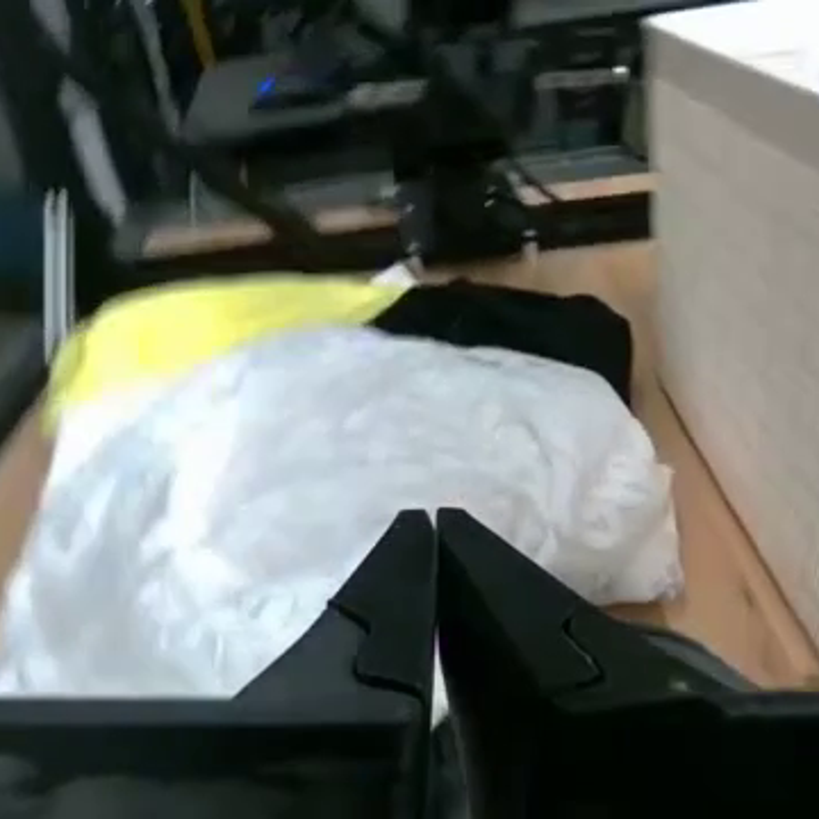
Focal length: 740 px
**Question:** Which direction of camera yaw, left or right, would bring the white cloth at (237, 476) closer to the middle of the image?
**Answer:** left

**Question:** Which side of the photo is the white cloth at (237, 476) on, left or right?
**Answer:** left

